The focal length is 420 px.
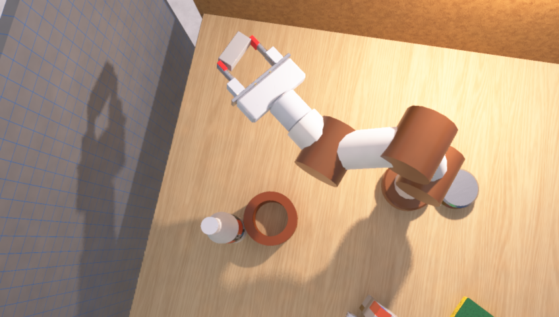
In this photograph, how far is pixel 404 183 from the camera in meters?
0.719

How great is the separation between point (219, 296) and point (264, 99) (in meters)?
0.463

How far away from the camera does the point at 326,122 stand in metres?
0.697

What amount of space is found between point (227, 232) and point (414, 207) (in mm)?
398

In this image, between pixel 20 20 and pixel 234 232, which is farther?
pixel 234 232

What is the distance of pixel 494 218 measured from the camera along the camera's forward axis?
906 millimetres

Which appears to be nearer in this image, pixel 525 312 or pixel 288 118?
pixel 288 118

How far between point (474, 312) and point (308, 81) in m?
0.606

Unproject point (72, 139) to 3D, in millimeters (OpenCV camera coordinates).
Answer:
(-382, -36, 780)

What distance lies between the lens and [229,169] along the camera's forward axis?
97.2cm

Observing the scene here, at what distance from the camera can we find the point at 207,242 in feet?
3.095

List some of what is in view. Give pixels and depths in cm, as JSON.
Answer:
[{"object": "bottle", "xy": [224, 228], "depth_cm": 76.5}, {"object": "can", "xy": [462, 191], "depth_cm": 88.8}, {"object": "box", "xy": [235, 50], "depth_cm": 72.6}]

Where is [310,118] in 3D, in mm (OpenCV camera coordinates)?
(52, -66, 697)

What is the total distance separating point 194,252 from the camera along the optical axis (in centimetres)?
94.1

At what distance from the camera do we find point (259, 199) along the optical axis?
2.968ft

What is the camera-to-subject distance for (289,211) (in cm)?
89.5

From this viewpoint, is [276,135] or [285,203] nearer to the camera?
[285,203]

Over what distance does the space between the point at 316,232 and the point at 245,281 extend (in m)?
0.187
